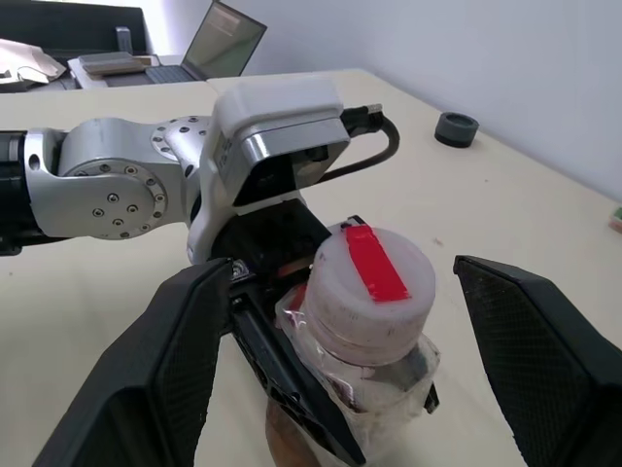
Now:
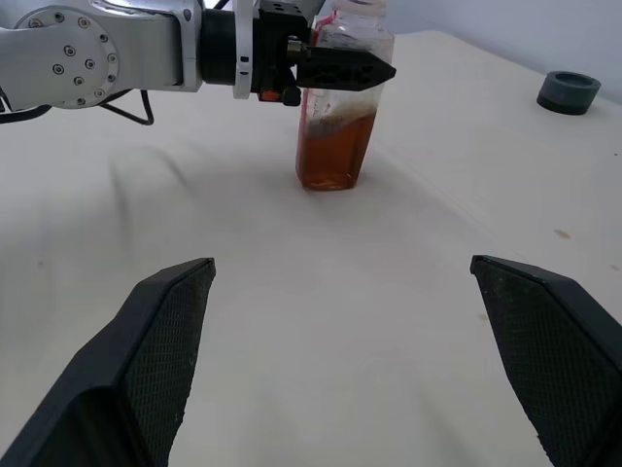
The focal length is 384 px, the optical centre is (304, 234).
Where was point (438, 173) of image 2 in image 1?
[351, 195]
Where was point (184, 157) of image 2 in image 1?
hidden
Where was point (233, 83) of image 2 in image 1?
moved
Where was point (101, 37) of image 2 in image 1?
moved
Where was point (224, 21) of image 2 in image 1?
moved
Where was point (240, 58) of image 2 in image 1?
moved
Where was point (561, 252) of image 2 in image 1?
[436, 255]
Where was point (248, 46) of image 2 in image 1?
moved
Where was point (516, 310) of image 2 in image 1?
on the gripper
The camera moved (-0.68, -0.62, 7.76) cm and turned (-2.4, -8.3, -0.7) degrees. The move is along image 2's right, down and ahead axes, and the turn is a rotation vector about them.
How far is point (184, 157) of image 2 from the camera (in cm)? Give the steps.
Match in image 1: hidden, so can't triangulate
Estimated depth ≈ 37.4 cm
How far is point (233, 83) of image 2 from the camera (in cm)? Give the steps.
Match in image 1: it moved, so can't triangulate
Estimated depth ≈ 26.8 cm
